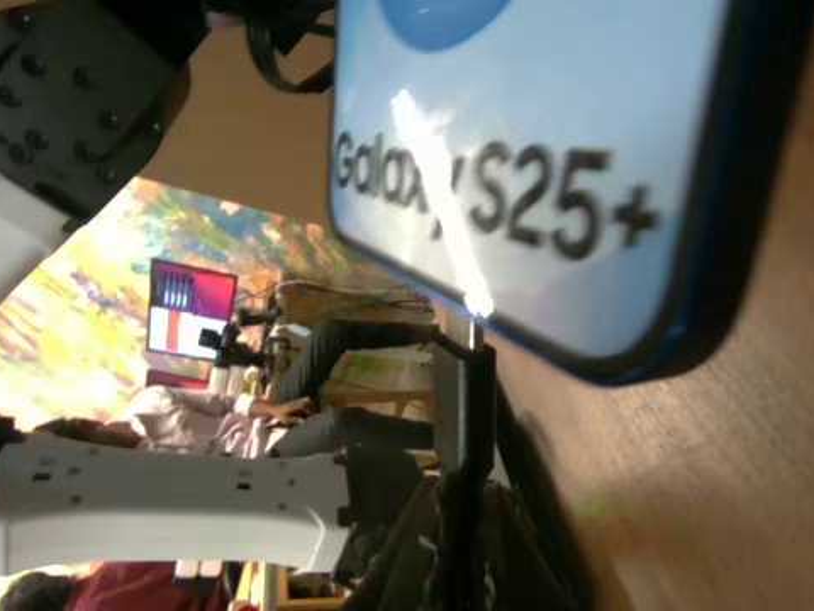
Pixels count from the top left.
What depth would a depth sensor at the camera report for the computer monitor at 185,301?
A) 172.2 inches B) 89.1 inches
B)
